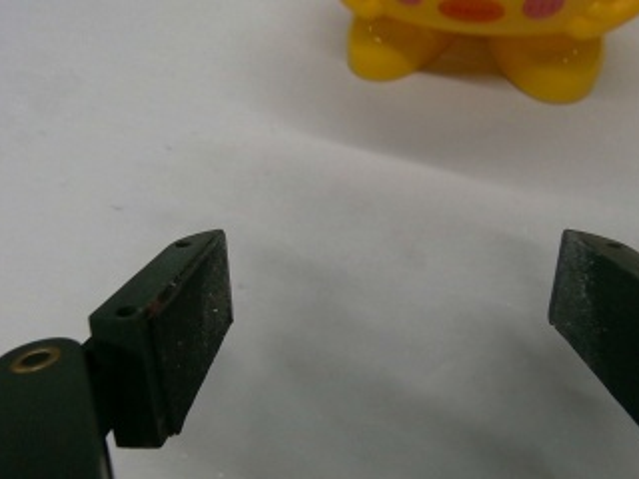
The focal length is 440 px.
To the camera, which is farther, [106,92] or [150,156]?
[106,92]

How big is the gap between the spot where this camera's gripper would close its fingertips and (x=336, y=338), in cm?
2.4

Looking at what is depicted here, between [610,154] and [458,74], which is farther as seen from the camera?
[458,74]

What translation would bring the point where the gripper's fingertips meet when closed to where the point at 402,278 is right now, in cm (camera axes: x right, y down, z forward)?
(0.5, 0.4, 0.8)

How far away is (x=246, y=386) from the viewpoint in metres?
0.11

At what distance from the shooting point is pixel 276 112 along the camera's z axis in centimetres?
15.7

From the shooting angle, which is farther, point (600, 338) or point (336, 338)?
point (336, 338)

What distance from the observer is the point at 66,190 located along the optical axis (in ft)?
0.51

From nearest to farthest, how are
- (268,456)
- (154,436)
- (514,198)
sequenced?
(154,436) < (268,456) < (514,198)

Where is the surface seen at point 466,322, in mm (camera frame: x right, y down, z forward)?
(39, 22, 111)

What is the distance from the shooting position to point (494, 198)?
12.7 centimetres

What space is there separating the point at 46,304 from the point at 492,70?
16.4 centimetres

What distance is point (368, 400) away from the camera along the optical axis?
0.11 metres

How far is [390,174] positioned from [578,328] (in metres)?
0.07

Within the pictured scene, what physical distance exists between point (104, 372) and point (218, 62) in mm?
141

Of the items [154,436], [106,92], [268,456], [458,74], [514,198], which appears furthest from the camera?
[106,92]

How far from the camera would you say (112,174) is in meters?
0.15

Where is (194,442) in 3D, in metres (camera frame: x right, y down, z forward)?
(-0.030, 0.050, 0.109)

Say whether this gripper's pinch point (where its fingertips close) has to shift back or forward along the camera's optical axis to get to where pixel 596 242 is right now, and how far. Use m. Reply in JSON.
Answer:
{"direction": "back", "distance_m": 0.030}

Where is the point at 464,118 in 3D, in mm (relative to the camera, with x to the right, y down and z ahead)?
(49, -41, 143)

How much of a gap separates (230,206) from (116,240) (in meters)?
0.04

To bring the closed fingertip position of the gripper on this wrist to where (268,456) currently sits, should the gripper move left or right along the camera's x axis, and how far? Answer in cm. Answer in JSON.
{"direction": "left", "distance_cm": 3.0}

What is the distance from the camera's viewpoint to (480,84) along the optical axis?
0.488ft

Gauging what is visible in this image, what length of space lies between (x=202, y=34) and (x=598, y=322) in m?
0.18

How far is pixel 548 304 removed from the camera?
0.11 m

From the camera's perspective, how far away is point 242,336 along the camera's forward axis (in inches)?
4.70

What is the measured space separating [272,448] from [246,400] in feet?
0.04
